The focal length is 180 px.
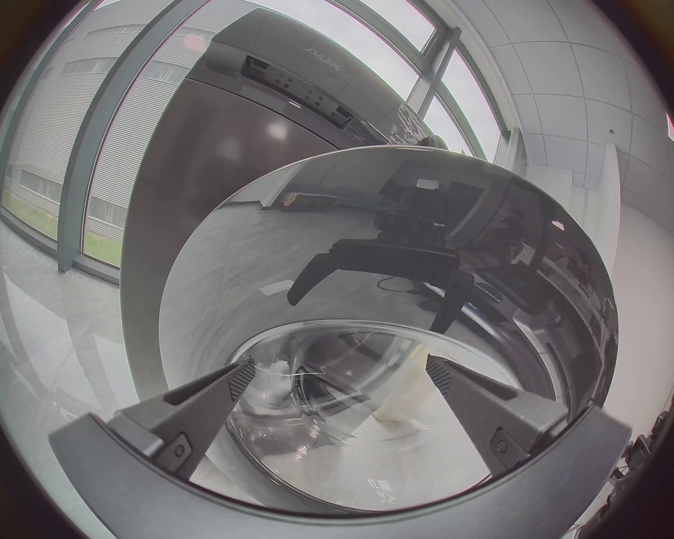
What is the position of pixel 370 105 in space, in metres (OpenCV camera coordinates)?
(0.038, -0.179, 0.156)

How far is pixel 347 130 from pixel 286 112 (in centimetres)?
6.4

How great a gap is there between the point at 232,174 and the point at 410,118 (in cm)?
22.4

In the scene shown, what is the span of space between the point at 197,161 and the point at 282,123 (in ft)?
0.279

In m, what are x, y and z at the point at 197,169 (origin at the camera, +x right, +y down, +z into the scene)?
(-0.124, -0.089, 0.126)

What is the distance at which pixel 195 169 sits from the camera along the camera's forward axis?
0.125m

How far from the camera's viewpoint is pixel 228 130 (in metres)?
0.123

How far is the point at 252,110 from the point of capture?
0.123 m

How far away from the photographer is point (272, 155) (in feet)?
0.487

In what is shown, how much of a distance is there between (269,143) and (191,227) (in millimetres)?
108

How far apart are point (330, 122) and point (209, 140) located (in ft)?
0.383

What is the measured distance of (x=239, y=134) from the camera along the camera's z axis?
0.128 m

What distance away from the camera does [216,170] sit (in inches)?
5.27

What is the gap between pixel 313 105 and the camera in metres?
0.140

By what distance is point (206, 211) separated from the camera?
14.3 centimetres

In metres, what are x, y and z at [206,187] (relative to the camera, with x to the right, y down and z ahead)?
(-0.118, -0.074, 0.136)

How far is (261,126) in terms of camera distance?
0.435 feet

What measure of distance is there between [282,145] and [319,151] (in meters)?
0.037
